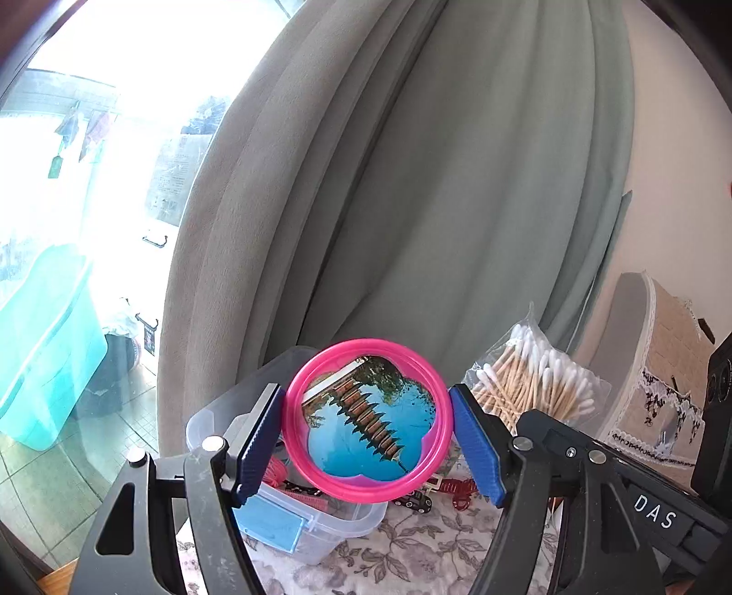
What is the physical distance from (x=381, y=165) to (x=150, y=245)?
100.6 centimetres

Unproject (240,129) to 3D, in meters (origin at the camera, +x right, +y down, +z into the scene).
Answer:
(-0.118, -0.178, 0.207)

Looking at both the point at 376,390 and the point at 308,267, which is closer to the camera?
the point at 376,390

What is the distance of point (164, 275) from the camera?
904 mm

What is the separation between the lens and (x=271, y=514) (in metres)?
0.199

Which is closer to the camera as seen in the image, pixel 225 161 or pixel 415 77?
pixel 225 161

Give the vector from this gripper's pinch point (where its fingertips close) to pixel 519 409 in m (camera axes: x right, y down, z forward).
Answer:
(0.089, 0.020, 0.006)

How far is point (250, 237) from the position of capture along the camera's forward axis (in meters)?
0.245

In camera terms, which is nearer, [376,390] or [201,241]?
[376,390]

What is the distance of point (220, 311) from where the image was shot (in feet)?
0.834

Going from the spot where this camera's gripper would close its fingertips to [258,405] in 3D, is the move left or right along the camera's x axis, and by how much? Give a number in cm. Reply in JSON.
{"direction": "left", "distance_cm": 4.0}

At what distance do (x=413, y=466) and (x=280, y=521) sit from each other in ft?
0.615

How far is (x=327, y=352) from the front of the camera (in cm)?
12.3

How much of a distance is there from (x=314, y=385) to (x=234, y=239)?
0.189m

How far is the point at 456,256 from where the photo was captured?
0.507 m

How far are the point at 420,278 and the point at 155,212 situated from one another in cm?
108.0

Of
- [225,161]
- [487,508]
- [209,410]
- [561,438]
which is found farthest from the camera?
[487,508]

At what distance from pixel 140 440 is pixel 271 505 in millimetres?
991

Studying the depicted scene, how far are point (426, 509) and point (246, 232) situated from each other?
18.91 inches

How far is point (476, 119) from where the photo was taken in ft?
1.402

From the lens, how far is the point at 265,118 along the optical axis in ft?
0.686

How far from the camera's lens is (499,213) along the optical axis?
482mm

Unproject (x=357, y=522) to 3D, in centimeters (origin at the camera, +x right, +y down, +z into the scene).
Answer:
(-0.6, 17.8, 19.2)

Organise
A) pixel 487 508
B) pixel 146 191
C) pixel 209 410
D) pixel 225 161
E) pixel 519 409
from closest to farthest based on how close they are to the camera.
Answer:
pixel 519 409
pixel 225 161
pixel 209 410
pixel 487 508
pixel 146 191

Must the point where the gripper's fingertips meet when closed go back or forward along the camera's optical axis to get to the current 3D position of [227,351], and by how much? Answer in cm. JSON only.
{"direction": "forward", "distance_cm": 14.7}

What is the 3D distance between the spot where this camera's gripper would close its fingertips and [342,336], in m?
0.492

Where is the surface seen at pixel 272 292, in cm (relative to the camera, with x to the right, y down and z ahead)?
(-11.5, -2.7, 33.9)
